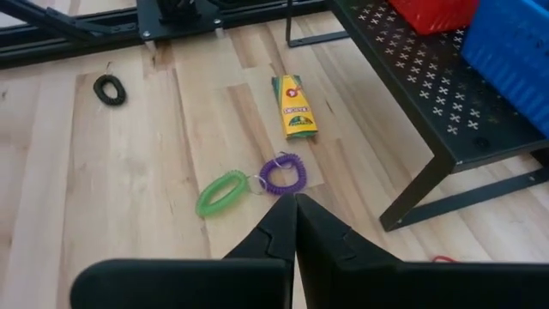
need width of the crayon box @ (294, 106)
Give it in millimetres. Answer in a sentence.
The width of the crayon box @ (294, 106) is 37 millimetres.
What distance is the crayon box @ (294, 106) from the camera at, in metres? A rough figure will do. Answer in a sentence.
The camera sees the crayon box @ (294, 106) at a depth of 0.34 metres.
